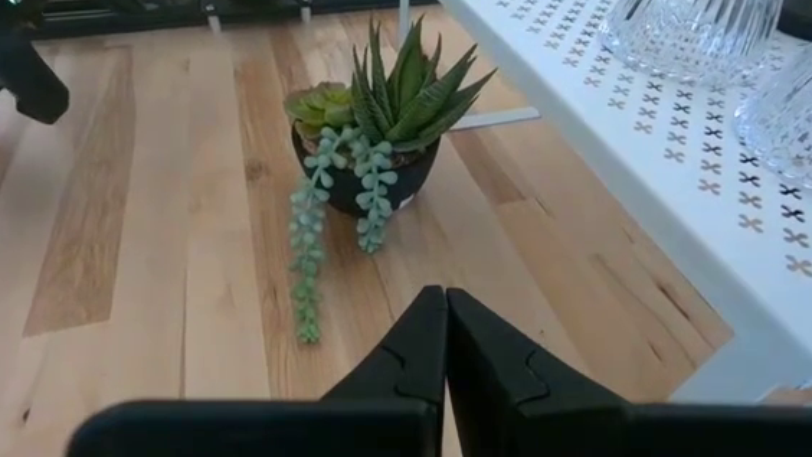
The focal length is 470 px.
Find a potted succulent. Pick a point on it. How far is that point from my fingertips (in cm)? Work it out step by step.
Where the fingertips would meet: pixel (447, 307), depth ≈ 10.9 cm
Potted succulent: pixel (369, 127), depth ≈ 28.0 cm
Forward = object depth - fingertip depth = 28.0 - 10.9 = 17.1 cm
Right of the fingertips ≈ -3.0 cm
Down from the fingertips ≈ -7.8 cm
Straight-line distance = √(forward² + right² + down²) = √(17.1² + (-3.0)² + (-7.8)²) = 19.0 cm
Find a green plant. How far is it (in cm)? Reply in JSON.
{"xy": [318, 107], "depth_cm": 31.3}
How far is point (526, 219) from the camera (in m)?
0.35
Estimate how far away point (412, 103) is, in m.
0.27
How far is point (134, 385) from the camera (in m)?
0.25
